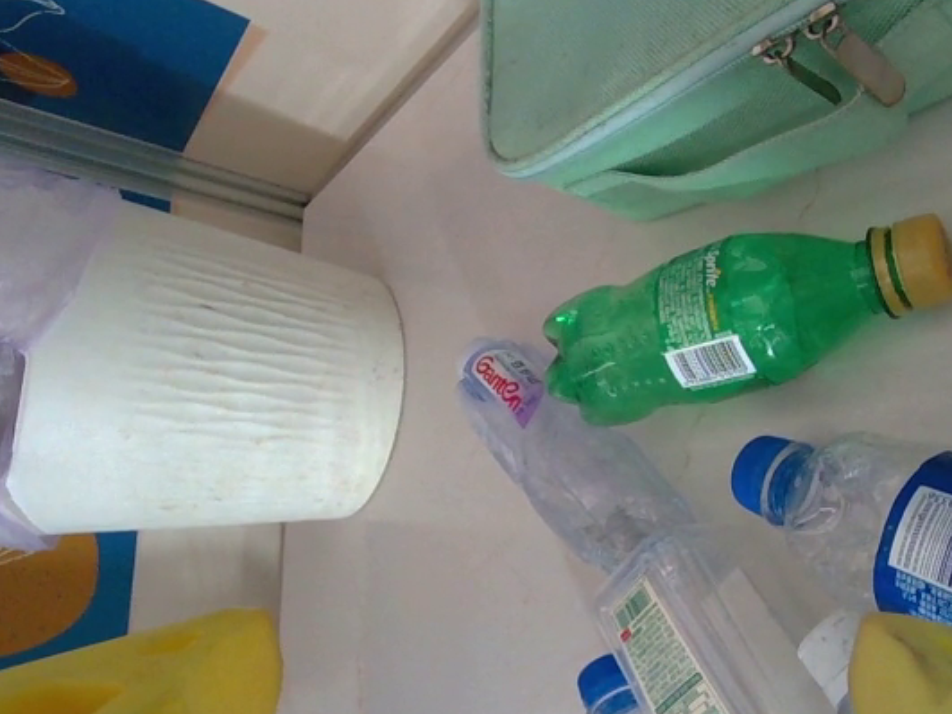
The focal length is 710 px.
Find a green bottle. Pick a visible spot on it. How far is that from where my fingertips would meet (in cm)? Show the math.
Where the fingertips would meet: pixel (565, 645), depth: about 9.4 cm
Green bottle: pixel (741, 313), depth: about 24.5 cm
Ahead = object depth - fingertip depth = 24.5 - 9.4 = 15.1 cm
Right of the fingertips: about 6.3 cm
Down from the fingertips: about -6.1 cm
Distance = sqrt(ahead^2 + right^2 + down^2) = sqrt(15.1^2 + 6.3^2 + (-6.1)^2) = 17.5 cm
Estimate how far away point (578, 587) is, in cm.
37.4
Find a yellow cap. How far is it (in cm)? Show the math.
Location: (911, 259)
Opposite edges: (902, 220), (926, 307)
Size in the image = sqrt((926 - 902)^2 + (307 - 220)^2) = 90 px
Real size: about 2.9 cm
Depth = focal length * real size / size in the image = 710 * 2.9 / 90 = 22.9 cm
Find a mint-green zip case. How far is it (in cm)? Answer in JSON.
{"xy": [653, 88], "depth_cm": 24.4}
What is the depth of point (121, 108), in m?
0.690
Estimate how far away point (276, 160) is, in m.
0.777
